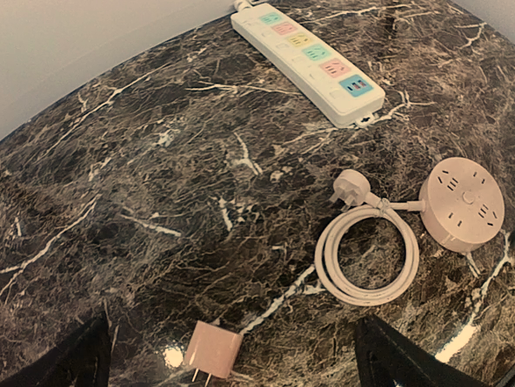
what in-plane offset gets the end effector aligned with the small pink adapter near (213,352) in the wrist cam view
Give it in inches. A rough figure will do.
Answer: left: 1, down: 5
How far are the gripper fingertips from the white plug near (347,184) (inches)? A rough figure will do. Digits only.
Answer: 9
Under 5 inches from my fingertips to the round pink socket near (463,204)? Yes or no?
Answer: No.
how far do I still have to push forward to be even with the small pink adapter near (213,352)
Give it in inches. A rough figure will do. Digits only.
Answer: 3
